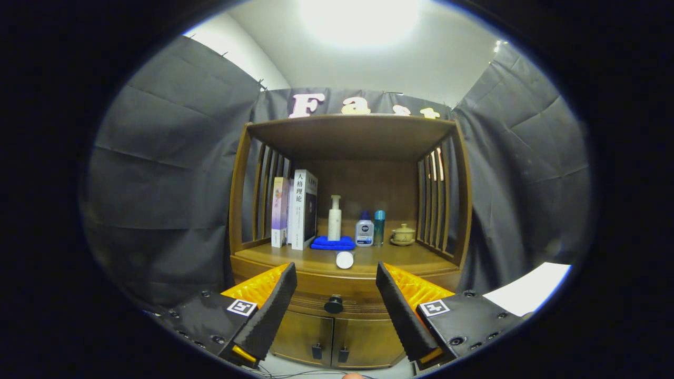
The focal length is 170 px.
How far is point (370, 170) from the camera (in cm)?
69.2
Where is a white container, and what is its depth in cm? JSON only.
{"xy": [364, 225], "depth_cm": 55.6}
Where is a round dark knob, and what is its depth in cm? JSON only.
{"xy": [333, 307], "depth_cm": 27.6}
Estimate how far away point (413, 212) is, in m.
0.65
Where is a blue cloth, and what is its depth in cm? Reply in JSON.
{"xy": [321, 243], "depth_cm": 50.5}
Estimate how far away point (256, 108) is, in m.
1.22
